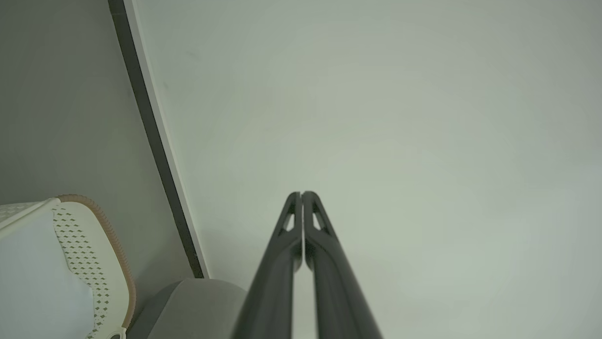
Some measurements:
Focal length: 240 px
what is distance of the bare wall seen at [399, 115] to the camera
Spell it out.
six hundred seventy-seven millimetres
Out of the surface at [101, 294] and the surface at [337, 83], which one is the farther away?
the surface at [337, 83]
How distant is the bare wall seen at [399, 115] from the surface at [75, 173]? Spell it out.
seven hundred ninety-seven millimetres
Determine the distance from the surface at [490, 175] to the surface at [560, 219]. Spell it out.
three hundred forty-three millimetres
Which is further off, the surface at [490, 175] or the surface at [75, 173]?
the surface at [490, 175]
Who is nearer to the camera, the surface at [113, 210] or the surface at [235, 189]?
the surface at [113, 210]
